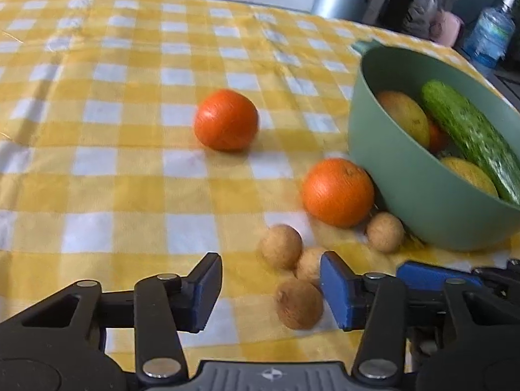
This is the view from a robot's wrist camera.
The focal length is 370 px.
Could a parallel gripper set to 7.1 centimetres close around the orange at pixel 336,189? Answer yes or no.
yes
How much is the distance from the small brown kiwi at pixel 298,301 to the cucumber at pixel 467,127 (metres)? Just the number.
0.200
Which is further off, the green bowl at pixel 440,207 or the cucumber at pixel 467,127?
cucumber
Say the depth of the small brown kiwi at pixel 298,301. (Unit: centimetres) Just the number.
17.5
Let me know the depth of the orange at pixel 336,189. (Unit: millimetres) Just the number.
226
